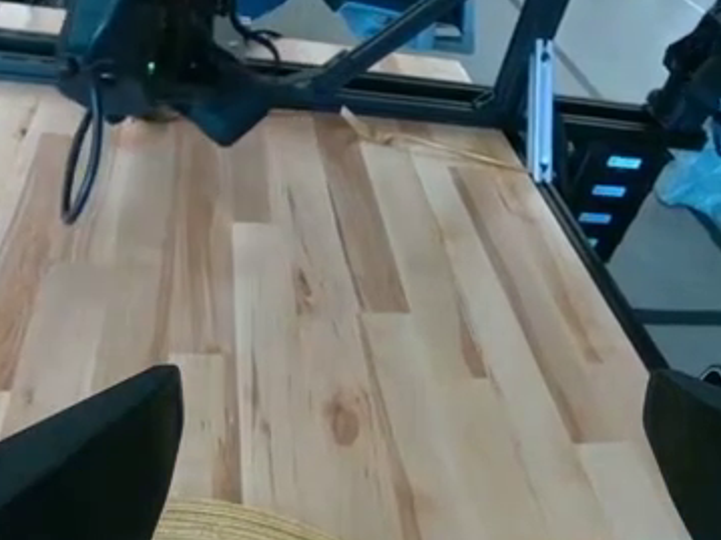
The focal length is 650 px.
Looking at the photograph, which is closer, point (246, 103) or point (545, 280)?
point (246, 103)

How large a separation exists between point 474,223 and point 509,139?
0.700 feet

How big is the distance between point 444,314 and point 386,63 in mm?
462

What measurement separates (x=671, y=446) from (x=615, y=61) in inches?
135.81

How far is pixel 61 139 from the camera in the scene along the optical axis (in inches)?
24.00

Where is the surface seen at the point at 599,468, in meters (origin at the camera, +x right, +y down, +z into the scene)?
(0.165, 0.138, 0.442)

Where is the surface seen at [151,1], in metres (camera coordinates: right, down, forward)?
(-0.129, -0.166, 0.406)

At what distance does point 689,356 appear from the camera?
7.376ft

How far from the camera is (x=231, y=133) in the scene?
51.1 cm

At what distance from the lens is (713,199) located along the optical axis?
3.104 metres

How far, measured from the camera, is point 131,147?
621mm

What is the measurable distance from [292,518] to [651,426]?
301 millimetres

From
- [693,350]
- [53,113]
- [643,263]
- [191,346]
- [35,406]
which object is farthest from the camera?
[643,263]

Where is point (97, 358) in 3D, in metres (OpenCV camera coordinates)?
(-0.173, 0.058, 0.428)

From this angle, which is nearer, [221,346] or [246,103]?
[221,346]

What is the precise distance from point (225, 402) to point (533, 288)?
0.984 ft

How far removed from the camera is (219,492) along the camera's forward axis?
14.67 inches

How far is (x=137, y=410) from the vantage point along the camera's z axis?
88 mm

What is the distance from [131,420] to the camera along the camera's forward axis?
3.38 inches

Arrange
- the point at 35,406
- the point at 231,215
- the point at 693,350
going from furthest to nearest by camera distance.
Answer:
the point at 693,350 → the point at 231,215 → the point at 35,406

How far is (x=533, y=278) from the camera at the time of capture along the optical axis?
1.951ft

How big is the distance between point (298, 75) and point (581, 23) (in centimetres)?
314.9

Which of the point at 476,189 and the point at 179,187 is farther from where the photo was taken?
the point at 476,189
